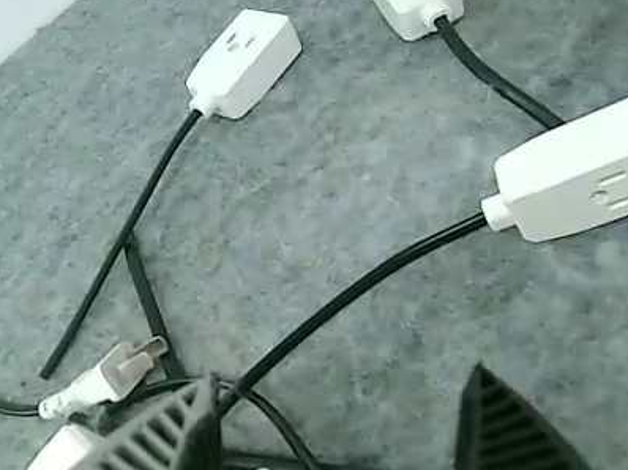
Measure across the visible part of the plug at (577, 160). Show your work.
Physical size ≈ 3.2 cm
Edge pixels: (563, 125), (603, 223)
Apparent size = sqrt((603 - 563)^2 + (223 - 125)^2) = 106 px
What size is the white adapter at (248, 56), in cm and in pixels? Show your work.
Physical size ≈ 5.5 cm
Edge pixels: (201, 111), (284, 16)
Apparent size = sqrt((284 - 201)^2 + (111 - 16)^2) = 126 px
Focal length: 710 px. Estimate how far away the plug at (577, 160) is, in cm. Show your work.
Distance = focal length * physical size / apparent size = 710 * 3.2 / 106 = 21.4 cm
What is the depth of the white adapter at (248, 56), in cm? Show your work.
Distance = focal length * physical size / apparent size = 710 * 5.5 / 126 = 31.0 cm
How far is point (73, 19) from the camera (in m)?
0.42
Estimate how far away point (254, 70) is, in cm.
30.7
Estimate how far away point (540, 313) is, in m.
0.21
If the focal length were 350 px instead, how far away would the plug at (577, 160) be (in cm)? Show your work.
Distance = focal length * physical size / apparent size = 350 * 3.2 / 106 = 10.6 cm
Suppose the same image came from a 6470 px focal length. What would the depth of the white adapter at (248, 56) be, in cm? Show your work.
Distance = focal length * physical size / apparent size = 6470 * 5.5 / 126 = 282.4 cm
